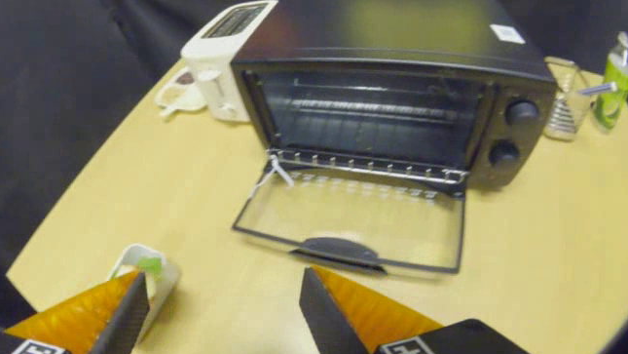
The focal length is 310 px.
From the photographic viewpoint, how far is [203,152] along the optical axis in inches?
20.17

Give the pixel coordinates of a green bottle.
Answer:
(616, 73)

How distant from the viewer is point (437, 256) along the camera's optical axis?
34.1 centimetres

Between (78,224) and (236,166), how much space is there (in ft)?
1.001

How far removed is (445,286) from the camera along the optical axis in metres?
0.317

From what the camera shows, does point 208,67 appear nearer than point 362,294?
No

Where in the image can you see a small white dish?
(167,279)

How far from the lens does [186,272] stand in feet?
1.178

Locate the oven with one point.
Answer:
(386, 79)

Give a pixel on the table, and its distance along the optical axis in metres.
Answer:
(196, 207), 0.428 metres

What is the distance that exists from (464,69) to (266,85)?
0.707 feet

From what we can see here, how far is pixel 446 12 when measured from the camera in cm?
31.6

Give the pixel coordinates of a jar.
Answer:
(564, 101)

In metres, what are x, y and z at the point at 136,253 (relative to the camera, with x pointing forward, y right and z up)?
(0.320, -0.203, -0.110)

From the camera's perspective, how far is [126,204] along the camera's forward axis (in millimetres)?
443

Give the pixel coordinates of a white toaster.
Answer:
[227, 55]

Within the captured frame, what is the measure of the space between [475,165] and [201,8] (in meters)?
0.721

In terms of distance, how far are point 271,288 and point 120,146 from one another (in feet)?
1.512

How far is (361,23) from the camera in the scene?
1.026ft

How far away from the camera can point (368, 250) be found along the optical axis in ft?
1.160

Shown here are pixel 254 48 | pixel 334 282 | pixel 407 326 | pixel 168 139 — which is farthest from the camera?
pixel 168 139

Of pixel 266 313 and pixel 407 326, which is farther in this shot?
pixel 266 313

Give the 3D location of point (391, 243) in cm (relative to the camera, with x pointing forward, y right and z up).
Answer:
(36.2, 9.7, -9.0)
